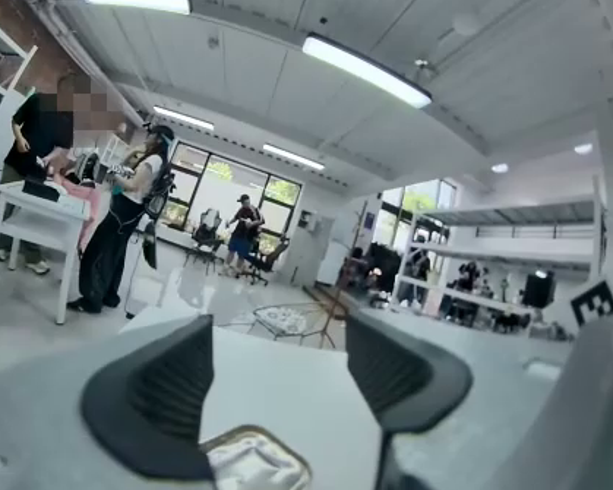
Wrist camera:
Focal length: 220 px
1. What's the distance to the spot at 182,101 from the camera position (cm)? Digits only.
277.8
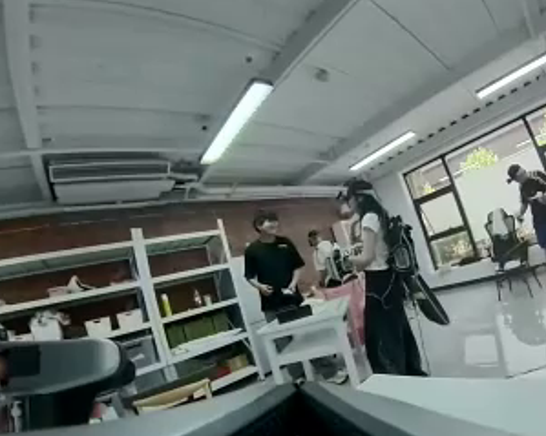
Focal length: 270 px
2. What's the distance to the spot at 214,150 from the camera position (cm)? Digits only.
278.3
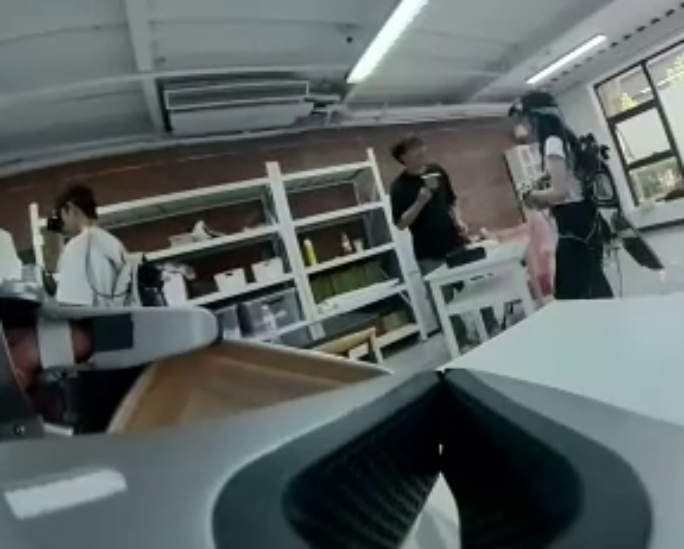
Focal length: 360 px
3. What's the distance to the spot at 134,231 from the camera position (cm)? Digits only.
342.2
